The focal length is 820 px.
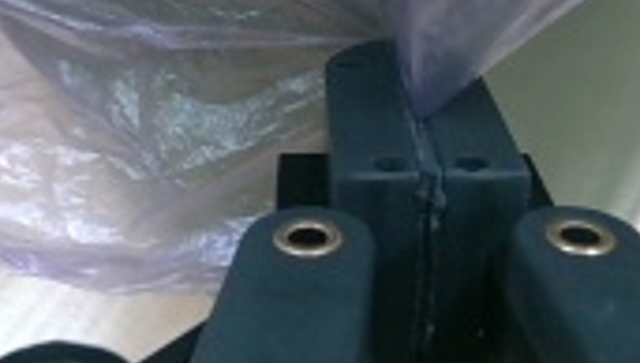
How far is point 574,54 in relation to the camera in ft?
0.857

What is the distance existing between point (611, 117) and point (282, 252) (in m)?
0.196

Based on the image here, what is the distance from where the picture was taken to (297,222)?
0.260 ft

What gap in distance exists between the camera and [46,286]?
0.233 m

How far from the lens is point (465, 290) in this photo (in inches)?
3.46

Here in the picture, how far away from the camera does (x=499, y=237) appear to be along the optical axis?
8.6cm

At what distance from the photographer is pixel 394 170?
84mm

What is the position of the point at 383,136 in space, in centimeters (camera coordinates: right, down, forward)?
(0.7, -0.5, 9.1)

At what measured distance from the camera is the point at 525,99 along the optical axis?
0.253m

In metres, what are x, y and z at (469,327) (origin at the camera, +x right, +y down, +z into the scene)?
(0.016, 0.016, 0.090)

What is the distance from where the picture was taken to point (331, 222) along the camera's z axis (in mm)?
79

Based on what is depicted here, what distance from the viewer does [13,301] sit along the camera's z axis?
0.761 ft

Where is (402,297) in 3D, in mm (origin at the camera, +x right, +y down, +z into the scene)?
(9, 12, 88)
